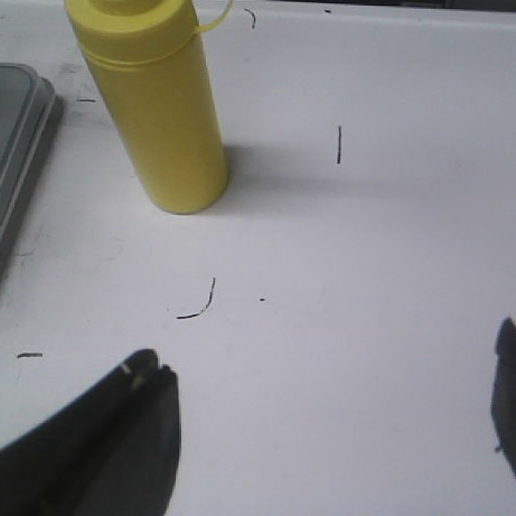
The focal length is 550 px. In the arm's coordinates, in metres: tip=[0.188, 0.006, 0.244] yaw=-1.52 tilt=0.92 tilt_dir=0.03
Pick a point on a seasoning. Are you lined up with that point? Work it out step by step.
Seasoning: at (151, 96)
Spot straight below the gripper: (331, 508)
Offset right in the image ≈ -0.093 m
Offset up in the image ≈ 0.187 m
Image right, in the arm's axes = (cos(yaw), sin(yaw)) = (cos(-1.52), sin(-1.52)) = (0.051, -0.999)
Image up, in the arm's axes = (-sin(yaw), cos(yaw)) = (0.999, 0.051)
Move = offset right × image right + offset up × image up = -0.093 × (0.051, -0.999) + 0.187 × (0.999, 0.051) = (0.182, 0.102) m
New position = tip + move = (0.188, 0.006) + (0.182, 0.102) = (0.370, 0.108) m
Length of the move = √(0.182² + 0.102²) = 0.209 m
Lined up (within 0.02 m)? 0.209 ≥ 0.02, so no
